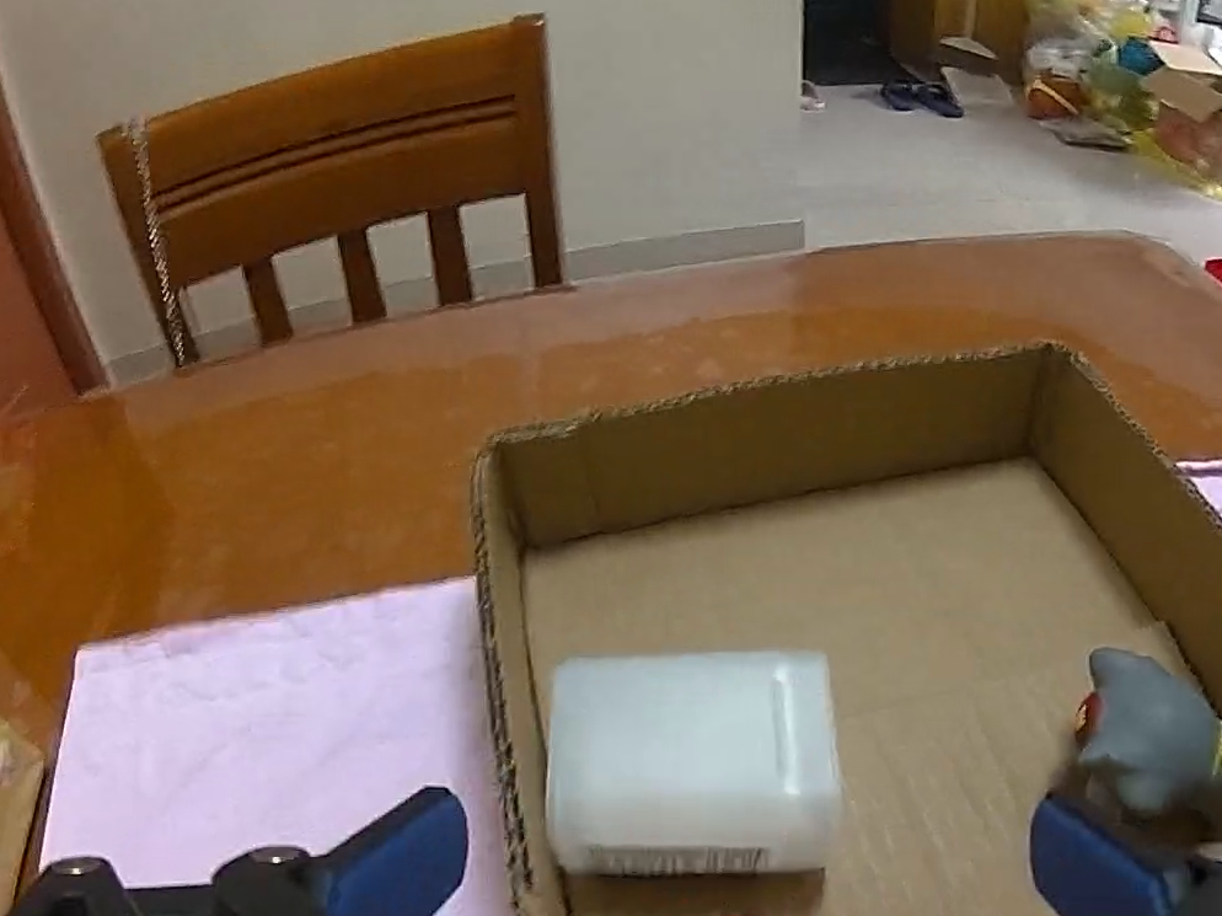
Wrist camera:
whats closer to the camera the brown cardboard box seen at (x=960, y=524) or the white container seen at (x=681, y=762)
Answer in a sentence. Between the brown cardboard box seen at (x=960, y=524) and the white container seen at (x=681, y=762), the one more in the foreground is the white container.
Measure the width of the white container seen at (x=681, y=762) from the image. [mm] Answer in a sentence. The estimated width of the white container seen at (x=681, y=762) is 81 mm.
